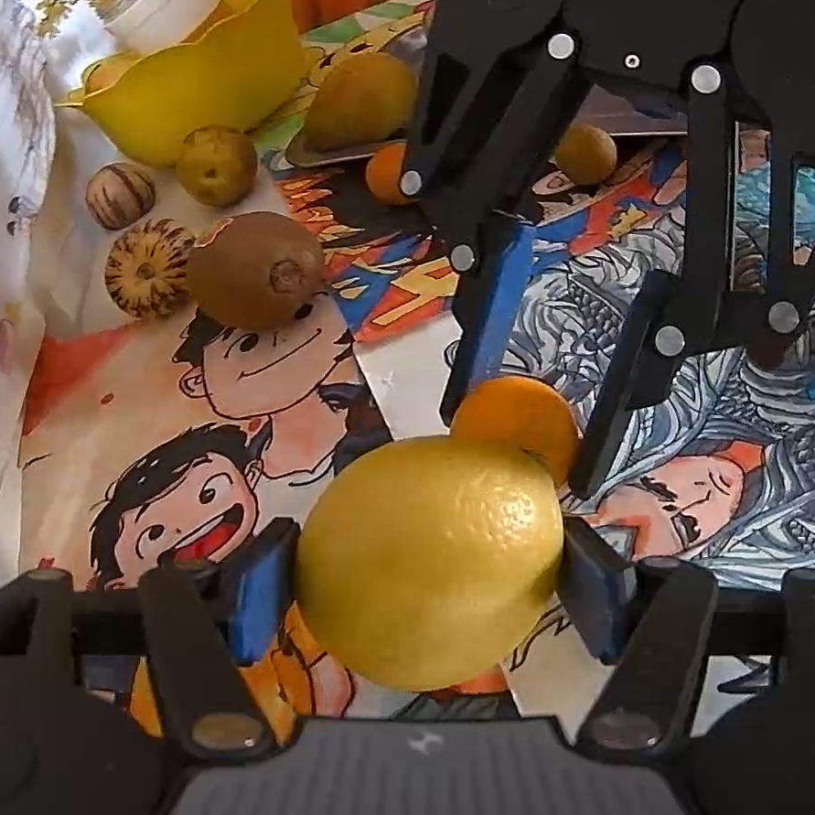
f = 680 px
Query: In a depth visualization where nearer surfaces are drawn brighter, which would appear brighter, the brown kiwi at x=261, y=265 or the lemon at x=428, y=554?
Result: the lemon
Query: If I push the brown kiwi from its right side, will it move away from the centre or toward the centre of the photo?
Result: away from the centre
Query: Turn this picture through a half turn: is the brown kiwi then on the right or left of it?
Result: right
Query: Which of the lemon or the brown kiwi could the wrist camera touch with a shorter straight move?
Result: the lemon
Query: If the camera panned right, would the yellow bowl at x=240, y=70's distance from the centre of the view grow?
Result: yes
